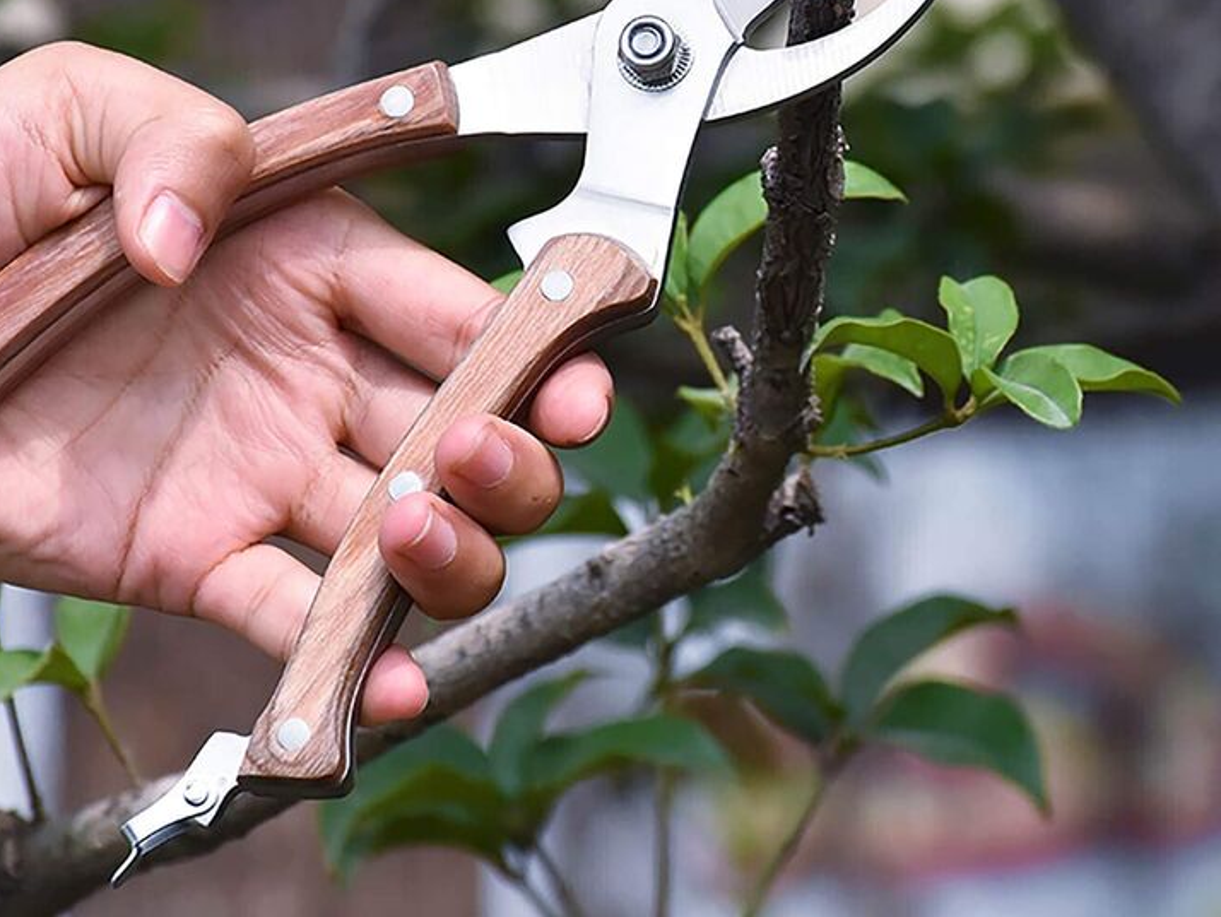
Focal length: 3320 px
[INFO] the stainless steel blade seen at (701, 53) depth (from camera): 53.6 cm.
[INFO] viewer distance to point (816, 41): 49.2 cm.
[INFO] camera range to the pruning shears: 52.4 cm.
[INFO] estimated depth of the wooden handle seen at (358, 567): 51.2 cm.
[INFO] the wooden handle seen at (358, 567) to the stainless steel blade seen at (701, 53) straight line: 10.0 cm.
